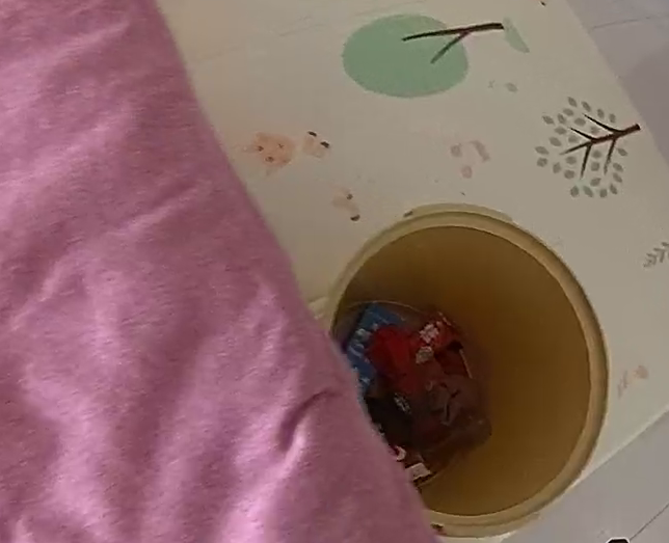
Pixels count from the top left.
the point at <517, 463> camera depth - 24 inches
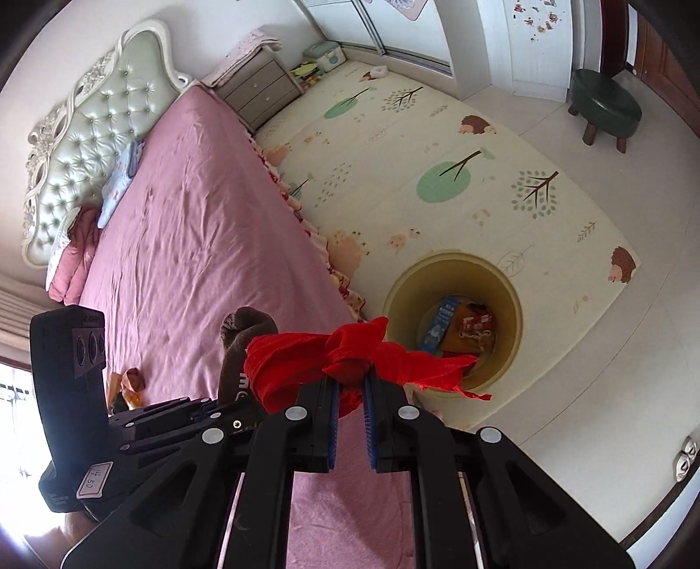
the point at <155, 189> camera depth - 27 inches
